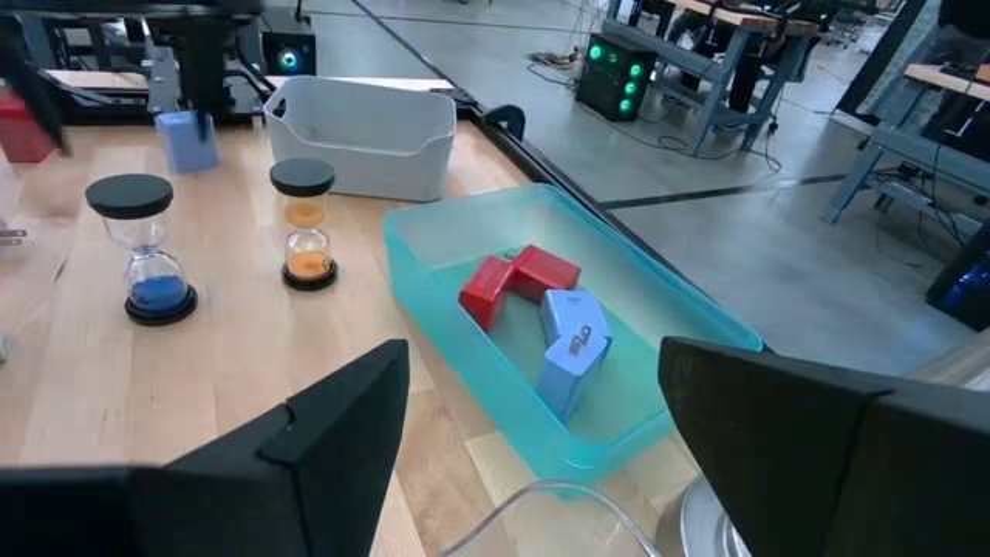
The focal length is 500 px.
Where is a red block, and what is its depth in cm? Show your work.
Location: (486, 288)
Endpoints: (468, 280), (504, 299)
Span in pixels = sqrt((504 - 468)^2 + (299 - 280)^2) = 41 px
Physical span ≈ 3.1 cm
Depth = focal length * physical span / span in pixels = 500 * 3.1 / 41 = 37.8 cm
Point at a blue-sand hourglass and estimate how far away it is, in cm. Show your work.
Location: (129, 198)
Endpoints: (122, 175), (174, 321)
Span in pixels = sqrt((174 - 122)^2 + (321 - 175)^2) = 155 px
Physical span ≈ 10.6 cm
Depth = focal length * physical span / span in pixels = 500 * 10.6 / 155 = 34.2 cm
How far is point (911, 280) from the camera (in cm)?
234.2
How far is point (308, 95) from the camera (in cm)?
60.0
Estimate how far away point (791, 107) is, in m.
4.467
